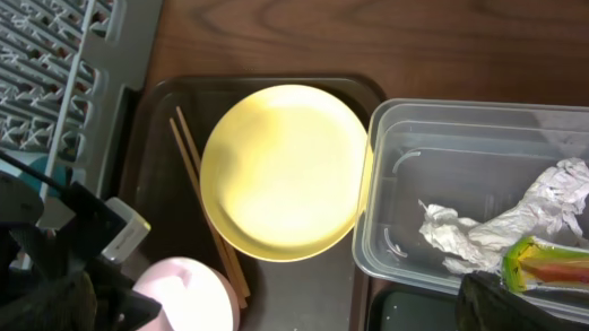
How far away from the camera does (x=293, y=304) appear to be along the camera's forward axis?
364mm

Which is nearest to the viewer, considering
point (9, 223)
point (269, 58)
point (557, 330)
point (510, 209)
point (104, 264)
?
point (557, 330)

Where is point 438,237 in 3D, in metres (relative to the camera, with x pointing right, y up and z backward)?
(0.124, -0.063, -0.327)

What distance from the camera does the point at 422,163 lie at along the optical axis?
0.36 metres

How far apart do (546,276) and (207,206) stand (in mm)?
309

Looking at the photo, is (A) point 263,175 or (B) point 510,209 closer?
(B) point 510,209

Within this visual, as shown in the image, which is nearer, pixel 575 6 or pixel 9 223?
pixel 9 223

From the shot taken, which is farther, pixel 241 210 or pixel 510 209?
pixel 241 210

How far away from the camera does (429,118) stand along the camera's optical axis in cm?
28.7

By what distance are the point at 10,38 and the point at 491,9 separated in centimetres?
63.0

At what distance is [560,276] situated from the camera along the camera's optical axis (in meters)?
0.29

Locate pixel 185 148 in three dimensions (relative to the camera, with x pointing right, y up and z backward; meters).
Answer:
(-0.131, 0.020, -0.436)

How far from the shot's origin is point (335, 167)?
1.261ft

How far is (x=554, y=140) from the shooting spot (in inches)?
12.68

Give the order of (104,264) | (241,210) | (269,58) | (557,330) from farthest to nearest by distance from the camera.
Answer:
1. (269,58)
2. (241,210)
3. (104,264)
4. (557,330)

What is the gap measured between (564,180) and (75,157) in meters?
0.47

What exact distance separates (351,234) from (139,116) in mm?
299

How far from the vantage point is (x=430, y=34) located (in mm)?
392

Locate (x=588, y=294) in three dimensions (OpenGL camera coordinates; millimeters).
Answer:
(222, -98, -290)

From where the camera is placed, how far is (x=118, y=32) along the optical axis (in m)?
0.43

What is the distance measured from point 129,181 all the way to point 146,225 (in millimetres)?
169

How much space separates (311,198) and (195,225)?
0.451ft

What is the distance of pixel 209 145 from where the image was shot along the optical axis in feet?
1.35
